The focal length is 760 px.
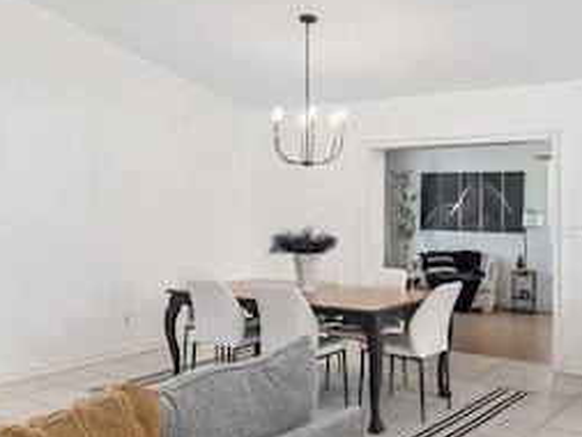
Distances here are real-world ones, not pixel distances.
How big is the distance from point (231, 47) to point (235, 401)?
480 centimetres

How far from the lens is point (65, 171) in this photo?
6.23 meters

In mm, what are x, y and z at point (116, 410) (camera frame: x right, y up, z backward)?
(-376, -410, -1623)

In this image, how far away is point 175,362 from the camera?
224 inches

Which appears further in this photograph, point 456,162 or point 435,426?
point 456,162

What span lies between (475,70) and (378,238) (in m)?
2.04

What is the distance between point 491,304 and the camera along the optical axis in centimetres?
951

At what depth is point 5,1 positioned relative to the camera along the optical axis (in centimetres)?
571

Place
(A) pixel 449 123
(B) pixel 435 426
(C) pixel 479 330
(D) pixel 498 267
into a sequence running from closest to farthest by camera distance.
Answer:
(B) pixel 435 426
(A) pixel 449 123
(C) pixel 479 330
(D) pixel 498 267

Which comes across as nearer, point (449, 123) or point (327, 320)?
point (327, 320)

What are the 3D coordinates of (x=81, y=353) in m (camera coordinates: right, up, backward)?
(-1.77, -1.13, -6.38)

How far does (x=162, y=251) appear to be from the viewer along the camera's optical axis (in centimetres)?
714

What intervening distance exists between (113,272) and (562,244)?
3.80m

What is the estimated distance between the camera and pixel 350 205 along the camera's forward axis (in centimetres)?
753

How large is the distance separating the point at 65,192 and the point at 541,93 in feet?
13.3

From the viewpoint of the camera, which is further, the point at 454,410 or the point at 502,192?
the point at 502,192

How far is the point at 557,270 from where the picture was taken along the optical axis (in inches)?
247

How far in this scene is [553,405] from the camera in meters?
5.24

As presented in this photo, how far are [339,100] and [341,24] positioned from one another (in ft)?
6.19

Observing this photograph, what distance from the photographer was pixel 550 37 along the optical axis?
539 cm

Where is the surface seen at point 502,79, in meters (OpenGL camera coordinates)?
(1.75, 1.16, -6.32)

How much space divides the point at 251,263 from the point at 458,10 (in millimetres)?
3983

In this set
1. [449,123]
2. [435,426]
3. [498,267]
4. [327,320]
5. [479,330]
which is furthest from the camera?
[498,267]
